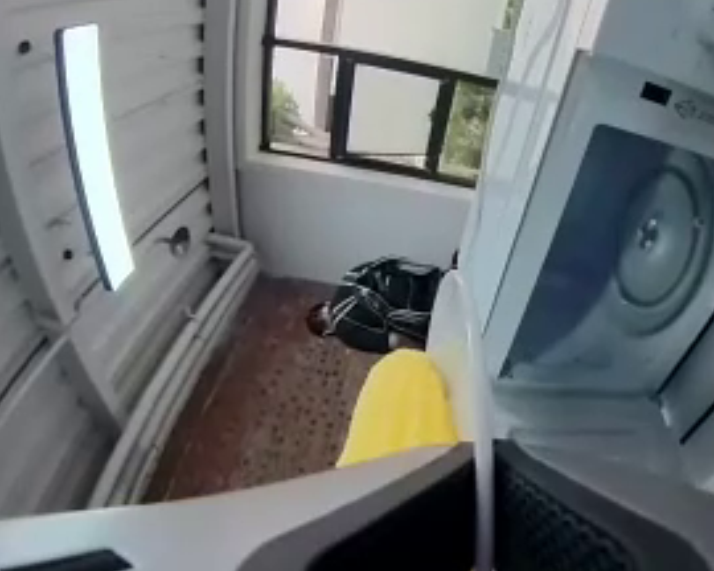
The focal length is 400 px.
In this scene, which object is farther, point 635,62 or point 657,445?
point 657,445

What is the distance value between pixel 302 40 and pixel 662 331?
3404 mm

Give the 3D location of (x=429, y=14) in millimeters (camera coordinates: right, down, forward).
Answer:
(434, -2057, 2645)

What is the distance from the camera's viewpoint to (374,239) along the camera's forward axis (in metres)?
3.65

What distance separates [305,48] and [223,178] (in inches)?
50.00

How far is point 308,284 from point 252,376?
3.848 ft

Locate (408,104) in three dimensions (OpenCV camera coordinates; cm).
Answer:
(36.7, -150.2, 314.3)

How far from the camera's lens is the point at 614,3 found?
162 millimetres

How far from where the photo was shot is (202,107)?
3109 millimetres

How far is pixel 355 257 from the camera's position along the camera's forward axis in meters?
3.82

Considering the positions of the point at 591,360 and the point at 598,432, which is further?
the point at 591,360

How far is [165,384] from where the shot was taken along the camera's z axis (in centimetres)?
267.9

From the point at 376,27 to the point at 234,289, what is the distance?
242.7cm

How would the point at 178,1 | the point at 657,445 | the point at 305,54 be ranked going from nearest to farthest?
the point at 657,445 < the point at 178,1 < the point at 305,54

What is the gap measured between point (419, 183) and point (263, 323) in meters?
1.83

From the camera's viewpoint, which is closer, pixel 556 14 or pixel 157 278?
pixel 556 14

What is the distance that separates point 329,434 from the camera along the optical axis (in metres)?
2.90

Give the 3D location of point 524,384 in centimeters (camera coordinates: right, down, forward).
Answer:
(17.5, 11.1, 40.1)

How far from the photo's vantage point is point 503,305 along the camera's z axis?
1.131ft

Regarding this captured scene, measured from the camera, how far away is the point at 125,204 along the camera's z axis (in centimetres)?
256.4

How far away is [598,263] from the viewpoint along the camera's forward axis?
1.658ft

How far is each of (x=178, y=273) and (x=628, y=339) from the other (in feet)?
11.45

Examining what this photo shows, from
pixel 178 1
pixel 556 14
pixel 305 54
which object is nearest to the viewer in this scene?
pixel 556 14
